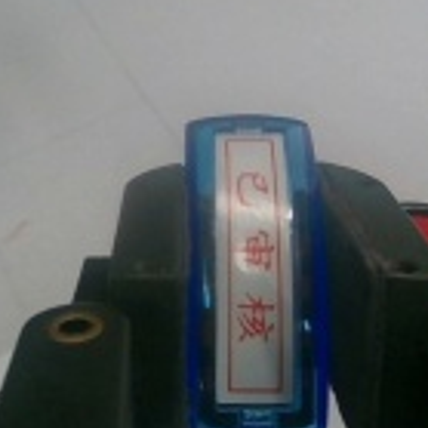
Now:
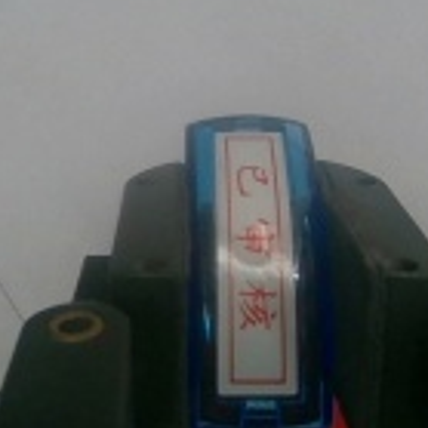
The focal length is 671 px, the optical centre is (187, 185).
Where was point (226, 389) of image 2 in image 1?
moved
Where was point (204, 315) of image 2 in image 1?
moved
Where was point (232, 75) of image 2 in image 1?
[394, 143]
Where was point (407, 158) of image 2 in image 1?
out of view
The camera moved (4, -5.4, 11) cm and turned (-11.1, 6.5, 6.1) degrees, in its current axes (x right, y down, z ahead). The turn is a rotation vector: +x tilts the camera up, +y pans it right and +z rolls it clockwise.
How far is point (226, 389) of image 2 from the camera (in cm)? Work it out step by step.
Same point in image 1: it moved, so can't triangulate
Depth by eye ~ 8.5 cm
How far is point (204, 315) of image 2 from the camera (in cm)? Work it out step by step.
Same point in image 1: it moved, so can't triangulate
Depth by eye ~ 8.6 cm
